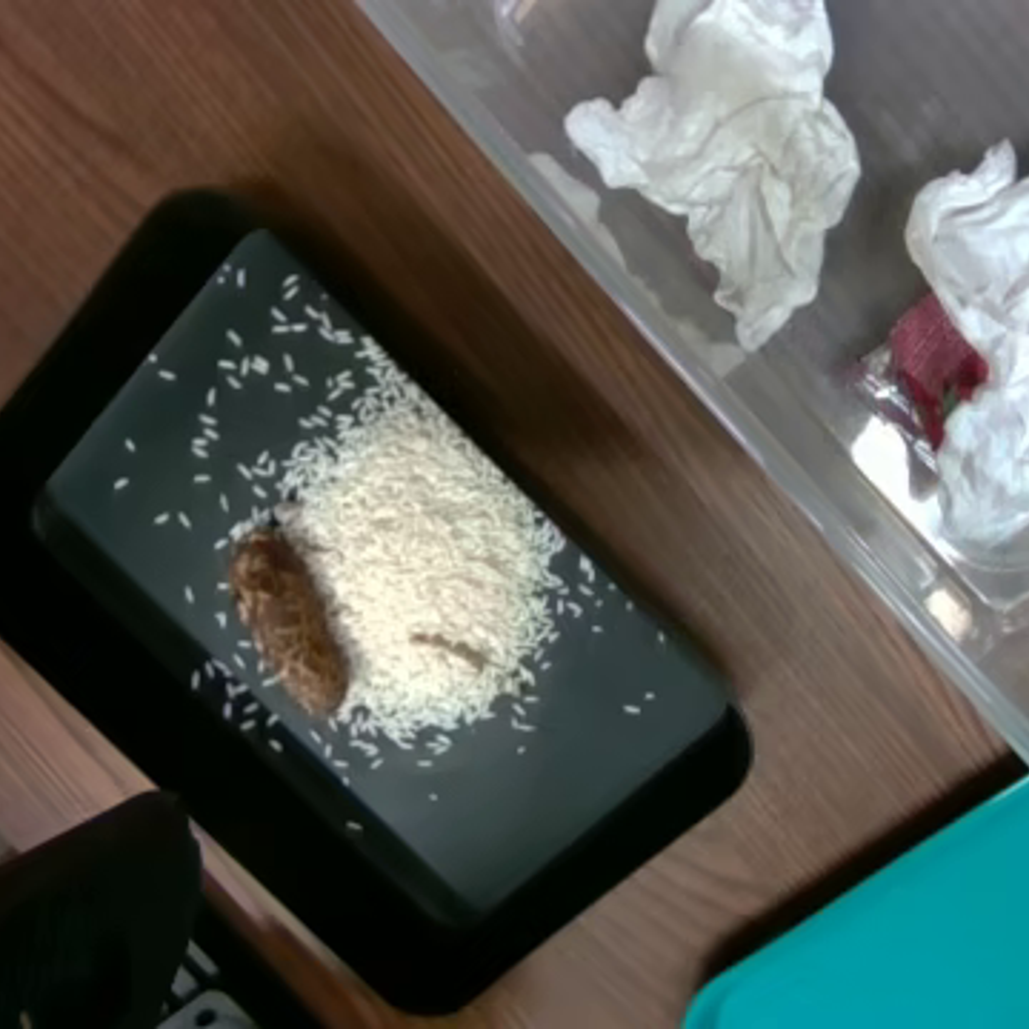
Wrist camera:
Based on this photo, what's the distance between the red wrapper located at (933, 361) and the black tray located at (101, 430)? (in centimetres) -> Around 30.5 cm
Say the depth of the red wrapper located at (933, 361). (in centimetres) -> Around 27.5 cm
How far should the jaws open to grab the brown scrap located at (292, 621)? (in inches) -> Around 1.1 in
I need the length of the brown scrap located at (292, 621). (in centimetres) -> Around 7.2 cm
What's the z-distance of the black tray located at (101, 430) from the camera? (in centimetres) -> Around 35.5 cm
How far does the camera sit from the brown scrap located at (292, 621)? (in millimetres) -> Around 345 mm
